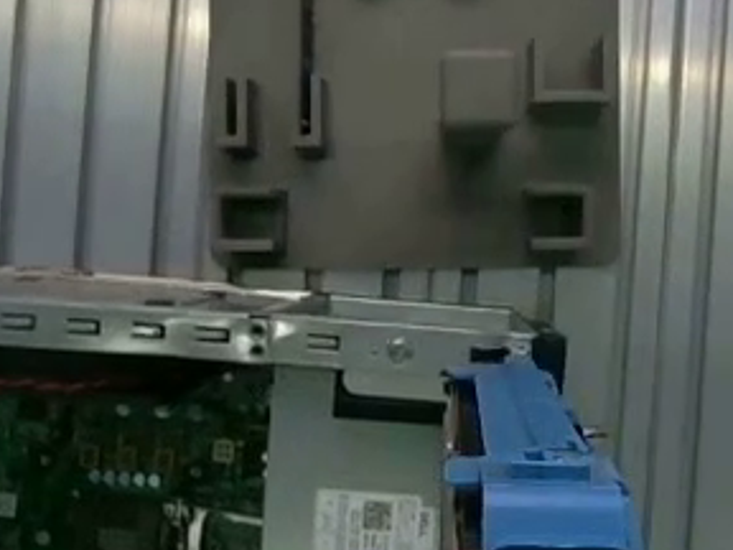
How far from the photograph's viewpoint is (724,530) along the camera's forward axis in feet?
1.666

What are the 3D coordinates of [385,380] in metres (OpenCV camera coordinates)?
(0.007, 0.036, 0.349)

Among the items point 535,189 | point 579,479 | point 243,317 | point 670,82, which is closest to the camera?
point 579,479

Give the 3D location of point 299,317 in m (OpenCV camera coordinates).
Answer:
(-0.022, 0.014, 0.351)

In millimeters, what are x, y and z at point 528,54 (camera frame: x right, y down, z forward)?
(82, -111, 502)

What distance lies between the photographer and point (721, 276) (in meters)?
0.505

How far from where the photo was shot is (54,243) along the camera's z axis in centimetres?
53.5

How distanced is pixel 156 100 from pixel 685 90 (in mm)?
273

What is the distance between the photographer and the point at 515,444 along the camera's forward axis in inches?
6.21

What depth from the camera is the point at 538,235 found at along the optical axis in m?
0.486

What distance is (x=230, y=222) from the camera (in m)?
0.495

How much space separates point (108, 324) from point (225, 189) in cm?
14.1

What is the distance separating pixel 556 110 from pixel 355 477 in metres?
0.222

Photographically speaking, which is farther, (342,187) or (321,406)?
(342,187)

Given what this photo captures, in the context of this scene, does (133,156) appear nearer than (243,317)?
No

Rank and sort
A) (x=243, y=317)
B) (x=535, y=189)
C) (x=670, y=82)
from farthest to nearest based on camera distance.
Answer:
(x=670, y=82)
(x=535, y=189)
(x=243, y=317)

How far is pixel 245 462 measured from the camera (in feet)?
1.667

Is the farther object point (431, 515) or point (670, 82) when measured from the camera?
point (670, 82)

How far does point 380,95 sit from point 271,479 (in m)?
0.221

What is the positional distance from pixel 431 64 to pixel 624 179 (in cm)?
11.6

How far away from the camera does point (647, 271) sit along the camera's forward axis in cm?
50.8

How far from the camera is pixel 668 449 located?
50.9cm

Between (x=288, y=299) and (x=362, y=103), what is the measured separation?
11.6 centimetres
